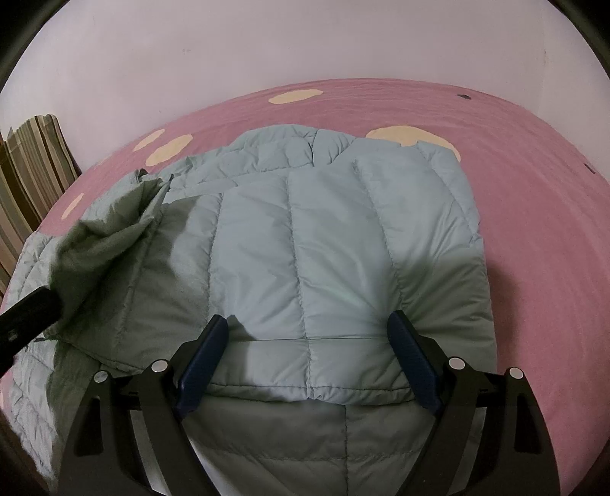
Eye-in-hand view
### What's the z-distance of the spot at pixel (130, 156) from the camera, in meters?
Roughly 0.434 meters from the viewpoint.

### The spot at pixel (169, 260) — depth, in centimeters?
Estimated at 13.0 centimeters.

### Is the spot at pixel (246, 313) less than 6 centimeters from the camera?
no

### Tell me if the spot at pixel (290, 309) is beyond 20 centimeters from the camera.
no

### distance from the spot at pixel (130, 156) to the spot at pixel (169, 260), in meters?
Roughly 0.543 meters.

